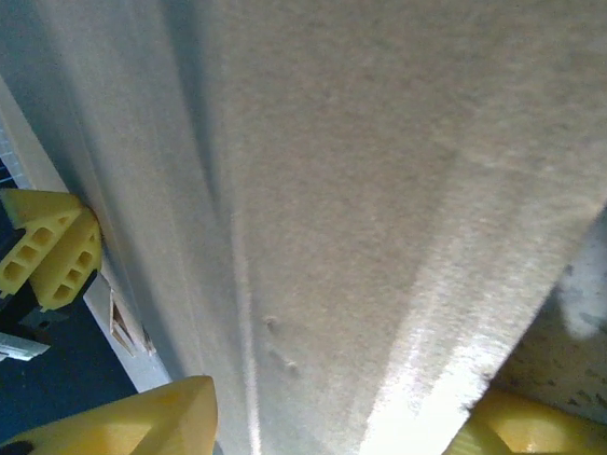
Depth to the raised cardboard panel seen at 371,215, please.
=> 0.078 meters.
What is the direct line distance between the raised cardboard panel seen at 371,215 and the surface at 49,22?
=> 0.167 meters.
What is the true 3D distance from the surface at 33,101 to the surface at 354,35?
=> 0.269 meters.
Tell me the distance from the viewpoint to the surface at 261,91.
=> 0.086 meters.
What's the camera's distance to the surface at 314,222?
=> 0.092 meters.
How far is the surface at 354,35 from where the picture was taken?
=> 0.063 meters.
The surface at 314,222 is how far from the surface at 261,91?
=> 0.029 meters.
